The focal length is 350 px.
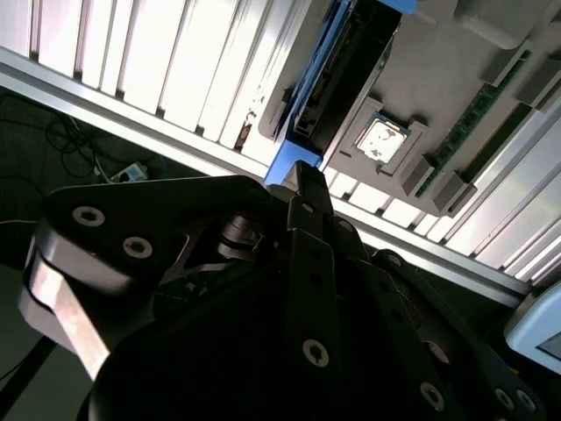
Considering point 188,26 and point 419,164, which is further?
point 419,164

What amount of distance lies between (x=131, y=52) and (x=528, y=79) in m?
0.333

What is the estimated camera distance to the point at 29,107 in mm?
1214

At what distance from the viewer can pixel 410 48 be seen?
27.3 centimetres

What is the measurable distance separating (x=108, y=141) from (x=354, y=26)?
1308 millimetres

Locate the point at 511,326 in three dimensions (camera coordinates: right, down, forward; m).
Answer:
(0.266, 0.135, 0.393)

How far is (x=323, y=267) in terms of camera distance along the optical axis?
0.091 meters

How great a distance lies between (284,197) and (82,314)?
80 mm

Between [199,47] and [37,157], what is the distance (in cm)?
132.7

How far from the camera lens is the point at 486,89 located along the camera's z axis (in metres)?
0.278

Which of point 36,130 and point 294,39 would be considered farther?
point 36,130

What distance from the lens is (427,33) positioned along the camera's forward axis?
10.51 inches

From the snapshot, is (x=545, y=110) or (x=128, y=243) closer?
(x=128, y=243)

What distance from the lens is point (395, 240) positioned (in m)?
0.380

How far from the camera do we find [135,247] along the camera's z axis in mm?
75

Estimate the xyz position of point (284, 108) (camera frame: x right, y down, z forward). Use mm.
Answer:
(4, -88, 303)

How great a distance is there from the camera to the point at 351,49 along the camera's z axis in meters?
0.145

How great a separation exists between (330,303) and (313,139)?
0.335 feet

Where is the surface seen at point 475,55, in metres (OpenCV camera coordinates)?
(0.156, -0.122, 0.272)

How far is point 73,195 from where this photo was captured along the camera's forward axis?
80 mm

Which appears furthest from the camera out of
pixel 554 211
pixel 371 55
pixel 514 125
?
pixel 554 211

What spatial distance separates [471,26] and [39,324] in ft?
0.618

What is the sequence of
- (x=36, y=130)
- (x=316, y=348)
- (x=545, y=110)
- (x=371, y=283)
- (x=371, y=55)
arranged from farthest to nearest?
(x=36, y=130) → (x=545, y=110) → (x=371, y=55) → (x=371, y=283) → (x=316, y=348)
